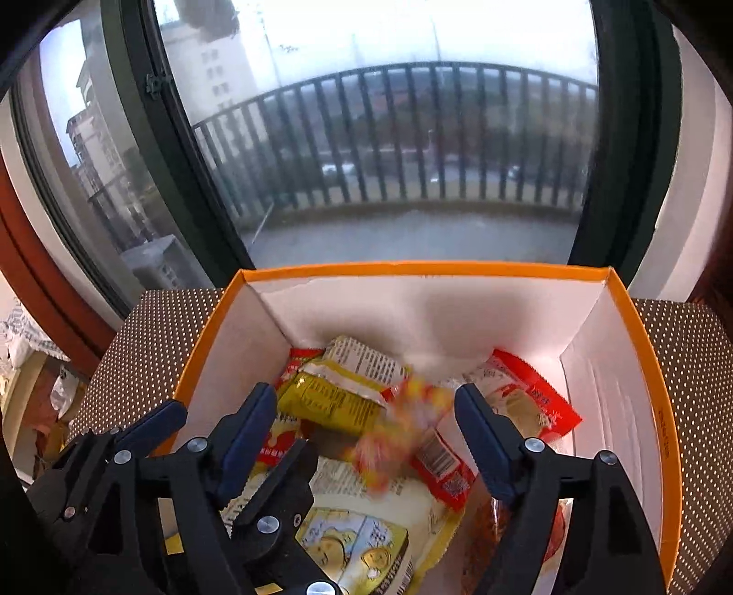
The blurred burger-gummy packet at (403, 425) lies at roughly 16.2 cm from the camera.
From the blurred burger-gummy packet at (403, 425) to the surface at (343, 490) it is 5.6 cm.
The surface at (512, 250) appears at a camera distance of 48.0 cm.
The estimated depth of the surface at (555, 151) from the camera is 30.9 cm.
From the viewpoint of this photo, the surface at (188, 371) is 15.3 cm away.
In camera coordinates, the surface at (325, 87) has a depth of 31.3 cm.
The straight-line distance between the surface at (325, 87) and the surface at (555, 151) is 36.5 cm.
